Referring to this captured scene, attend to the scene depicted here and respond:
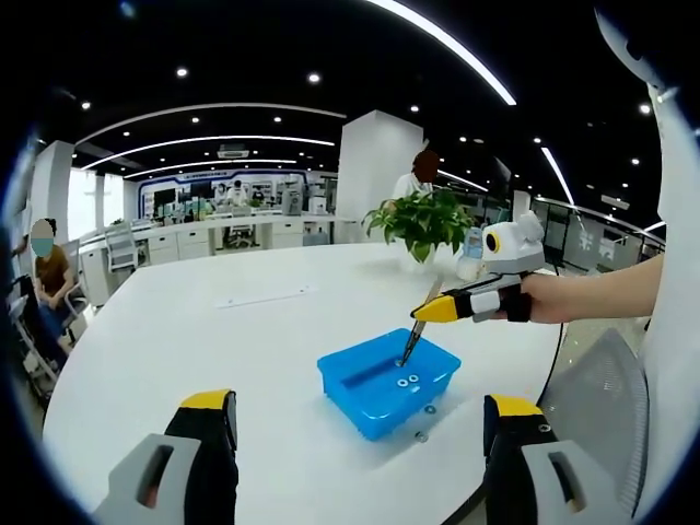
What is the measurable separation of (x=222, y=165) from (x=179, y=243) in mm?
4118

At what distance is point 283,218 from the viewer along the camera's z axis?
103.91 inches

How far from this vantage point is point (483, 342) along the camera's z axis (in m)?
0.43

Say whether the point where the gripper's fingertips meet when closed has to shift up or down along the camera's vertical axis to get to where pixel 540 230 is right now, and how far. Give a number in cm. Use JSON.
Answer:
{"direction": "up", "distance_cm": 12.3}

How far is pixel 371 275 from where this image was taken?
0.80 meters

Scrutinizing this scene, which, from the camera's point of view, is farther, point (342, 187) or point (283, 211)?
point (342, 187)

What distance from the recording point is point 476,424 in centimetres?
23.9

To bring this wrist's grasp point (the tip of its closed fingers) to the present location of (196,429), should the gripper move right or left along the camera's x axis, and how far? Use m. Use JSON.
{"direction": "left", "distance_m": 0.064}

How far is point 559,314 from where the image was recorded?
205mm

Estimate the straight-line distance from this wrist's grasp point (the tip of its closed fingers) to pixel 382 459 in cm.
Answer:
15.8

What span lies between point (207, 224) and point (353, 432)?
8.891 ft

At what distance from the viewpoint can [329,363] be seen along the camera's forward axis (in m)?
0.29

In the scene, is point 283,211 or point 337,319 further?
point 283,211

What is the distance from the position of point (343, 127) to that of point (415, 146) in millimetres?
1276

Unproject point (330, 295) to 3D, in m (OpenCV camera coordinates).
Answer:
(-0.087, 0.033, 0.612)

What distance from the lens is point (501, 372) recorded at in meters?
0.34

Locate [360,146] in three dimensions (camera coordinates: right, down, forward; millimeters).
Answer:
(-45, -2053, 3001)

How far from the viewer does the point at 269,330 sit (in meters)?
0.43

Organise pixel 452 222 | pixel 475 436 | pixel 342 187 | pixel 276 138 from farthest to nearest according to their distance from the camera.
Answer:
1. pixel 276 138
2. pixel 342 187
3. pixel 452 222
4. pixel 475 436

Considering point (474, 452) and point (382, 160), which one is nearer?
point (474, 452)

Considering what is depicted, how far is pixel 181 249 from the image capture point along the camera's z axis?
1.92 metres

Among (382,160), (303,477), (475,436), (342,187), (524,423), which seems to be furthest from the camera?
(342,187)

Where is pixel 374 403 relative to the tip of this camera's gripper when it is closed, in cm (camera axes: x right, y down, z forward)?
(1.1, 10.1, 16.3)

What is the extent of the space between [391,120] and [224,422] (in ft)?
11.96

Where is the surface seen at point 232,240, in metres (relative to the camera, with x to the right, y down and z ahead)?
(-2.779, -0.924, 4.265)

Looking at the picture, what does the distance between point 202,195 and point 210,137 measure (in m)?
1.41

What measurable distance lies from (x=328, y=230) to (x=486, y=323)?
3.88 meters
